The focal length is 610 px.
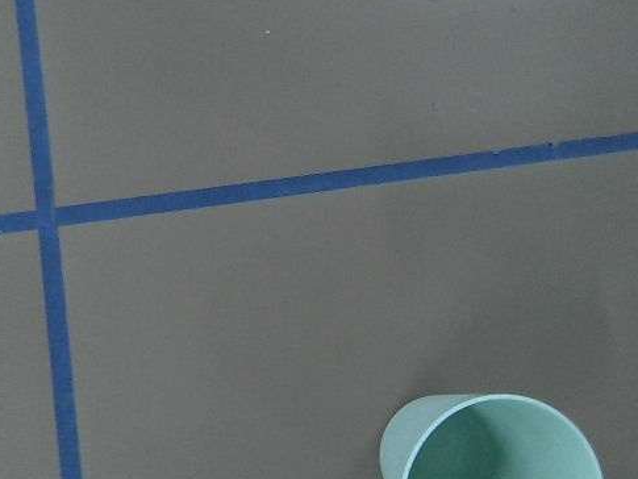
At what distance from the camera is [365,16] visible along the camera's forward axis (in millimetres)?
332

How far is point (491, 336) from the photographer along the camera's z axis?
0.32 m

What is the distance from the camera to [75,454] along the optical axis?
0.29m

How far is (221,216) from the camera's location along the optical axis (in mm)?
311

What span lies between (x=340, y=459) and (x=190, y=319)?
103 mm

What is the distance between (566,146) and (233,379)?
214 mm

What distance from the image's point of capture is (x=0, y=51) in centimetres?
30.7

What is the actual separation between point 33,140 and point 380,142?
0.18 meters

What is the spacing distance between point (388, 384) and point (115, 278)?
0.486 ft

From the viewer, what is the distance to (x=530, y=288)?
0.33 m

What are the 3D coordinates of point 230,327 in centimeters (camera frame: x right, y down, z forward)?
(-4.4, 4.4, 30.4)

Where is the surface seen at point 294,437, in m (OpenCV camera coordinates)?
(-0.012, 0.099, 0.301)

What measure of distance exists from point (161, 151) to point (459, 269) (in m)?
0.17

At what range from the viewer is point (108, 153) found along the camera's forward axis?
30.7 centimetres

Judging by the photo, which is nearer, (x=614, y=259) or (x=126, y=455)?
(x=126, y=455)

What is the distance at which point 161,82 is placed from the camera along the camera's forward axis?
0.32 m

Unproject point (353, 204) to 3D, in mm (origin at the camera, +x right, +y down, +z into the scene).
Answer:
(18, -18, 320)

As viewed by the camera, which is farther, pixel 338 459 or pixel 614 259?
pixel 614 259

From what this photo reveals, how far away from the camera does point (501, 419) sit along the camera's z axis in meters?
0.29

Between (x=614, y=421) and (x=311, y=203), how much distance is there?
0.634 ft

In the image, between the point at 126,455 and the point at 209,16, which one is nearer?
the point at 126,455
